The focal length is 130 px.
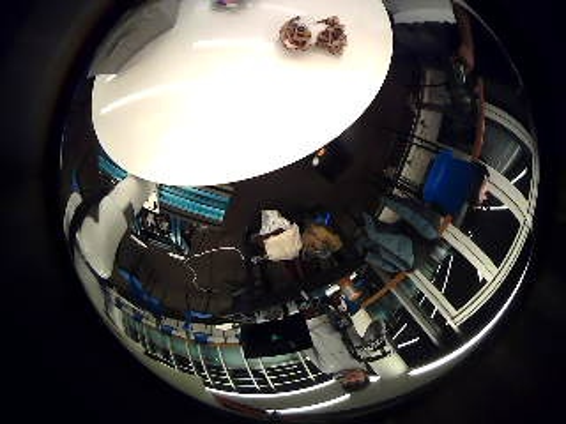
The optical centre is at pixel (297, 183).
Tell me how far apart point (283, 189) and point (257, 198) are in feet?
0.828

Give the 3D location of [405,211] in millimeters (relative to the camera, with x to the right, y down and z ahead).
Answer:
(902, 270, 920)

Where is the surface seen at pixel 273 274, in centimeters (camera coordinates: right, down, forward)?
(-29.7, 107.4, 127.8)

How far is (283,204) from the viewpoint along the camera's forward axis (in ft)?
4.165

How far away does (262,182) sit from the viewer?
3.637 feet

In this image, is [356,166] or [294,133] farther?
[356,166]

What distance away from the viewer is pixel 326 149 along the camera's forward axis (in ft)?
3.511

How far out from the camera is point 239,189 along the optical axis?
3.456ft

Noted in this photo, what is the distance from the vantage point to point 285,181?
1.182 meters

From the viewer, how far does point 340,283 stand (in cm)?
67.8

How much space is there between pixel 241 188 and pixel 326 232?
783 mm

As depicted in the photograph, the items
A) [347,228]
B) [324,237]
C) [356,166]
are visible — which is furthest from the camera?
[347,228]

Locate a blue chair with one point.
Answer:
(451, 182)

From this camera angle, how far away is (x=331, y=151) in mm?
1086

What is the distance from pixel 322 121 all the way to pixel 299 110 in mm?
66

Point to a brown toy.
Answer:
(331, 37)

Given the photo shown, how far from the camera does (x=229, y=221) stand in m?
1.133

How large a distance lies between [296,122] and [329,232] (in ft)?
3.133

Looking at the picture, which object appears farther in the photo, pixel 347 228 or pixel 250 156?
pixel 347 228
